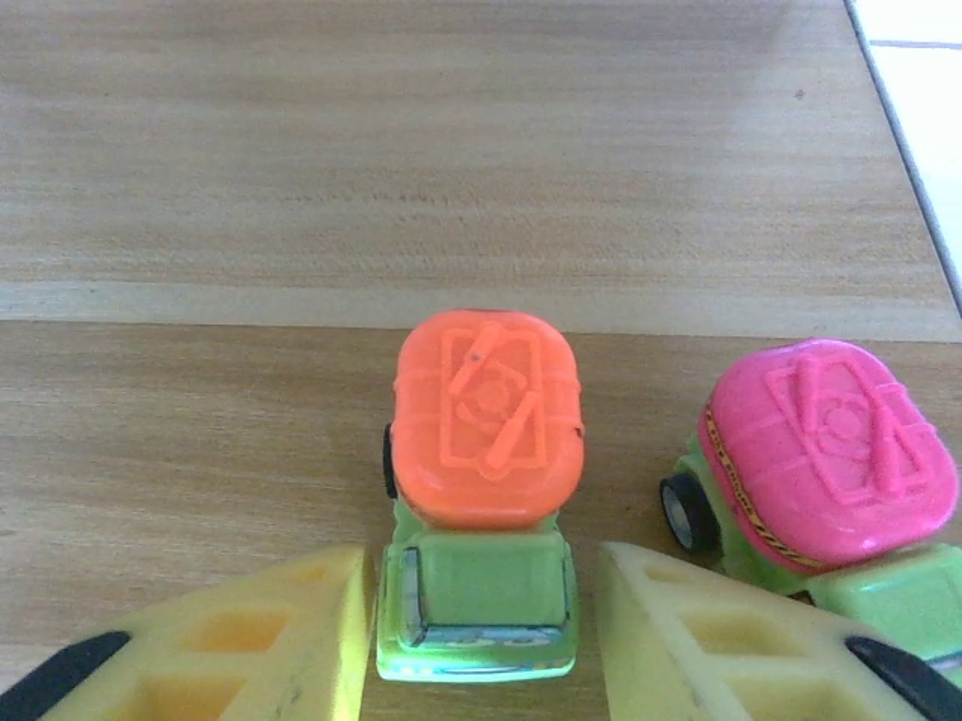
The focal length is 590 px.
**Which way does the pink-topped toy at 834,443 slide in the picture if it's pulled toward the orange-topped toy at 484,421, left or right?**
left

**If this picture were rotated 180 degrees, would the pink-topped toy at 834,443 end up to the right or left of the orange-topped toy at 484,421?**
left

